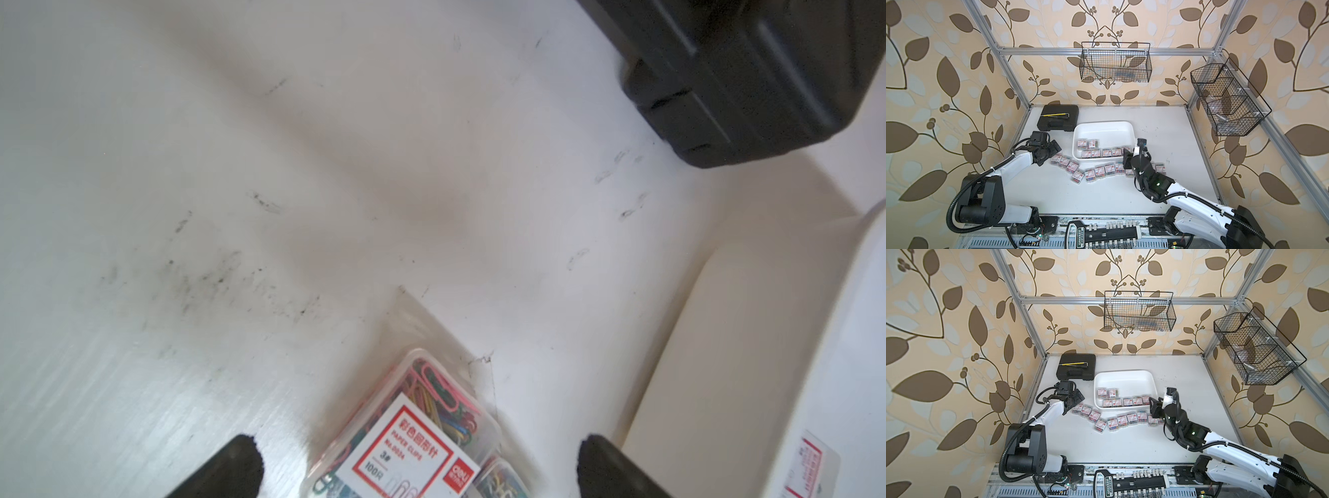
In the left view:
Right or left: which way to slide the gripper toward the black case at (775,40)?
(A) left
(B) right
B
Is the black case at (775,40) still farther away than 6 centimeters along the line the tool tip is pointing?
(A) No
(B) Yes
B
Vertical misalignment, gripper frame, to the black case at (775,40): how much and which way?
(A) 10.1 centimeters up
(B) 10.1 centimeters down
A
